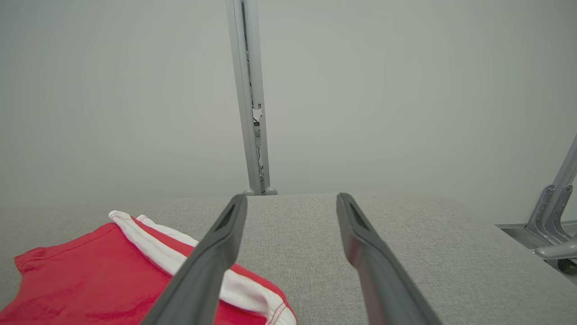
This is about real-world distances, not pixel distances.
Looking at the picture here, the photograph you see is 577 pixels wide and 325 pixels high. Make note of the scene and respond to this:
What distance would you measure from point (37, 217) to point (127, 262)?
295mm

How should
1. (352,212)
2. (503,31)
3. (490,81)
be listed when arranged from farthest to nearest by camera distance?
1. (490,81)
2. (503,31)
3. (352,212)

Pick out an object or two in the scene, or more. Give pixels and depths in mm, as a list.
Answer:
- grey post (249, 94): 623 mm
- garment (99, 276): 230 mm

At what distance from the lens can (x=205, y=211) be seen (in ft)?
1.23

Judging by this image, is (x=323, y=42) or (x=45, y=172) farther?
(x=45, y=172)

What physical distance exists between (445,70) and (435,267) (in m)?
0.58

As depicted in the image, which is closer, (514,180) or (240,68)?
(240,68)

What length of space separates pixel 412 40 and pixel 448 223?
486 millimetres

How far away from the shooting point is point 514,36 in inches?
21.15

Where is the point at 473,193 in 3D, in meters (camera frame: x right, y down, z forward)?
(0.635, 0.044, 0.746)

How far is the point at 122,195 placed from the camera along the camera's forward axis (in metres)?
0.73

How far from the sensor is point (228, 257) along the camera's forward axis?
0.08 metres

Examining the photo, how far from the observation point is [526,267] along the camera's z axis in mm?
243

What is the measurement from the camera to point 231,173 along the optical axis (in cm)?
71.0

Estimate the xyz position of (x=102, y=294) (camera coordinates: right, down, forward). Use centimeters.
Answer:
(-17.7, 10.8, 20.6)

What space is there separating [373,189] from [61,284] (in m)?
0.74

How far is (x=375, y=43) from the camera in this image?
1.843 feet

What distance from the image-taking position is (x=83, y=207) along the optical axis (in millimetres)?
411
